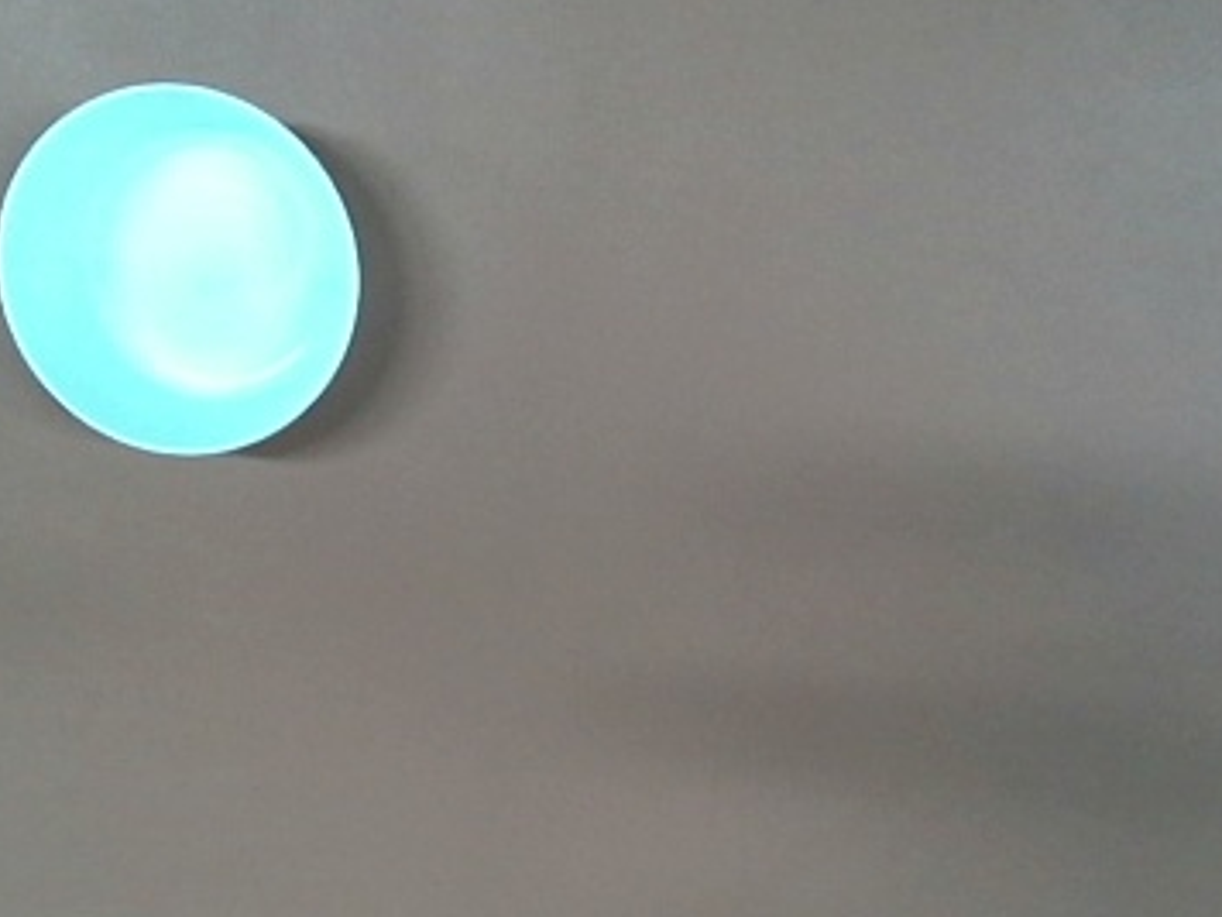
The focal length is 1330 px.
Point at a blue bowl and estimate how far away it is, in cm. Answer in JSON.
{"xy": [180, 266], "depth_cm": 46.9}
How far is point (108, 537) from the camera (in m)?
0.501
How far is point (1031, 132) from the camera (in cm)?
45.4
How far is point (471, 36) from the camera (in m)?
0.452
